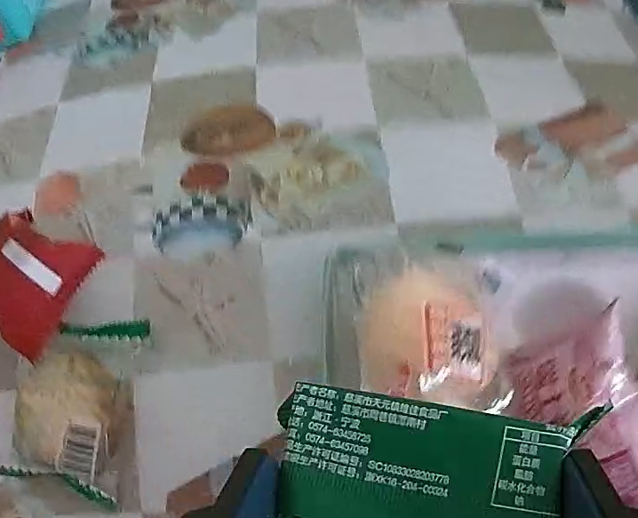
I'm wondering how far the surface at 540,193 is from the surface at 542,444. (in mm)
199mm
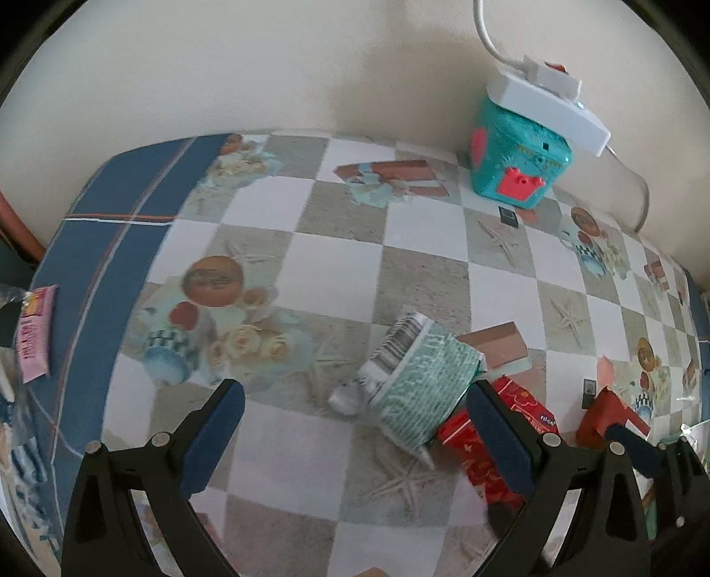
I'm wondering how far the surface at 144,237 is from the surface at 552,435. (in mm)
306mm
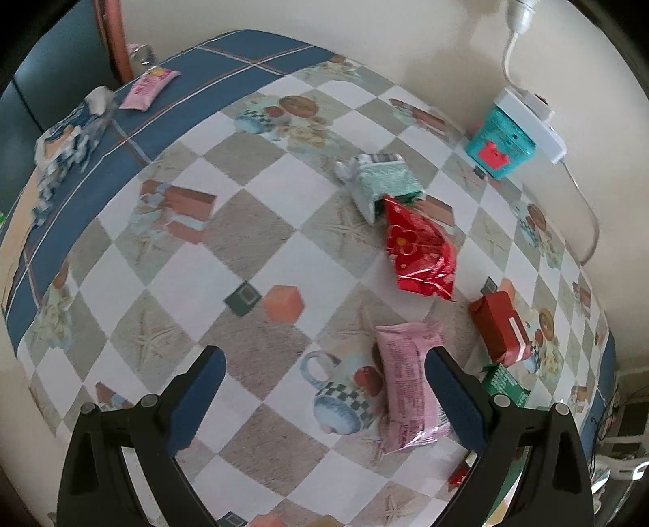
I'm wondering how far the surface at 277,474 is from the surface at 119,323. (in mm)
179mm
